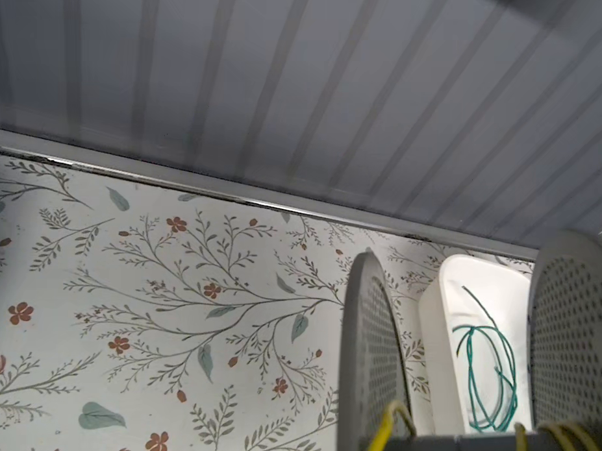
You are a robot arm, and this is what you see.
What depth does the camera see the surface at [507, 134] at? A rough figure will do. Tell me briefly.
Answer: About 501 millimetres.
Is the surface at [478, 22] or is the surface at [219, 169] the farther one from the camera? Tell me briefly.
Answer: Looks like the surface at [219, 169].
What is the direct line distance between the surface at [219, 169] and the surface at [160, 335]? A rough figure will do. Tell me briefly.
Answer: 209 millimetres or so.
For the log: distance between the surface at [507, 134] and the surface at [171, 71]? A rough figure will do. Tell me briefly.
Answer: Around 374 millimetres, point to point.
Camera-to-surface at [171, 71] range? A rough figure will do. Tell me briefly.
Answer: I'd say 433 millimetres.
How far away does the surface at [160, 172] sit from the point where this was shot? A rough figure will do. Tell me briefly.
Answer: Approximately 491 millimetres.
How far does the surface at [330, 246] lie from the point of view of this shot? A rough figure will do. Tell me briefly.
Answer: I'd estimate 511 millimetres.
